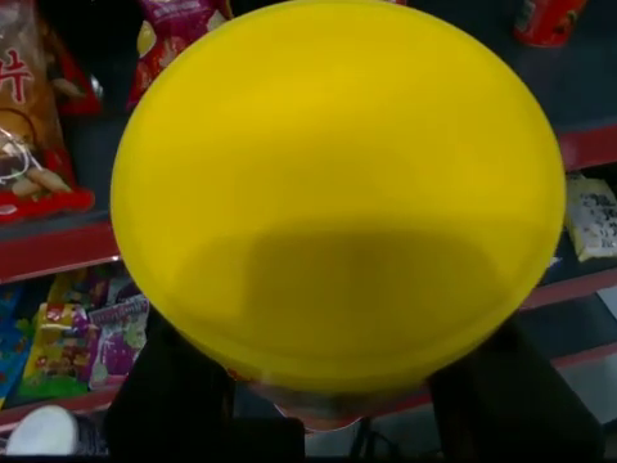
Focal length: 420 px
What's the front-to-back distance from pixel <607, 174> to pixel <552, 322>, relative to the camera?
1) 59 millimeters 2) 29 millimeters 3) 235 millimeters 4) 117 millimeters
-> 3
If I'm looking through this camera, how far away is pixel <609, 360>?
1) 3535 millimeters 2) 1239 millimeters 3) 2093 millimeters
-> 2
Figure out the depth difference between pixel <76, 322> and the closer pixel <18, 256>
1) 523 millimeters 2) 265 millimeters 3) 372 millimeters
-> 3
